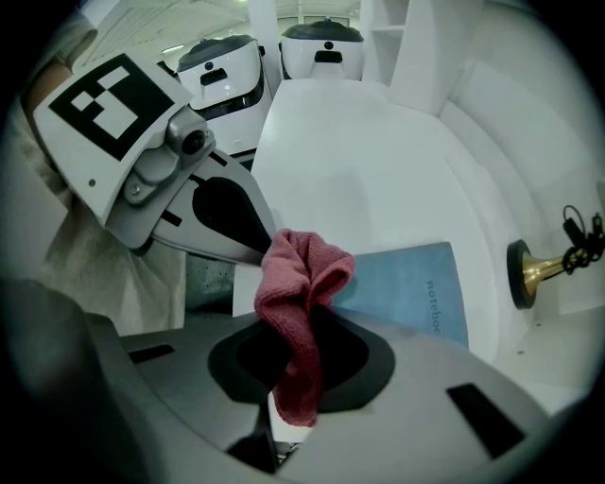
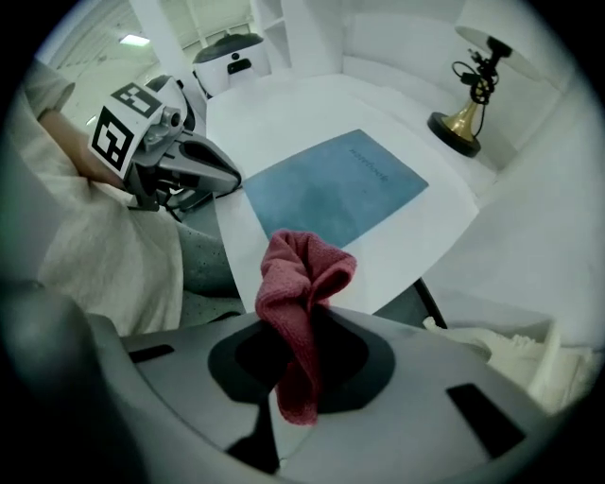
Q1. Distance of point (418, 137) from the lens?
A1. The camera is 201 mm from point (418, 137).

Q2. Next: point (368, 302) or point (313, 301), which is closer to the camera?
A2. Point (313, 301) is nearer.

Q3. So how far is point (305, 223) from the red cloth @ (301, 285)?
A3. Best guess: 78 mm.

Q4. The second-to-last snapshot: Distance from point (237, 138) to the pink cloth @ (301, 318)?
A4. Best guess: 1261 mm.

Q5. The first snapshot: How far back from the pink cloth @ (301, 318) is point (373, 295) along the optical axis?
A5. By about 45 mm.

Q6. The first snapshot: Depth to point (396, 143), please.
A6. Maybe 223 mm.

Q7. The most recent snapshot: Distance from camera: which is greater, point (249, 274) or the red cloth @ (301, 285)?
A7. Point (249, 274), I'd say.

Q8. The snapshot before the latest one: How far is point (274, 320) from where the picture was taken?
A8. 69 mm, roughly.

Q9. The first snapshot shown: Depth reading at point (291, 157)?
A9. It's 204 mm away.

